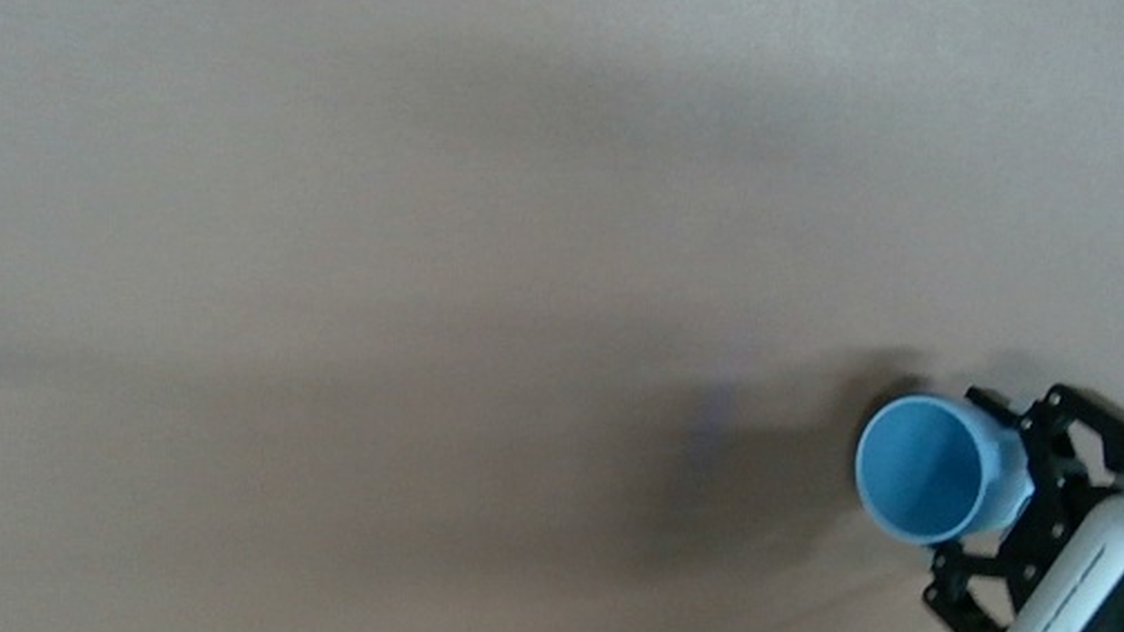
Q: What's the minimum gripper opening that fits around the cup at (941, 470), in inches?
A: roughly 3.6 inches
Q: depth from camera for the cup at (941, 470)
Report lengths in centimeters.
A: Close to 47.9 centimeters.
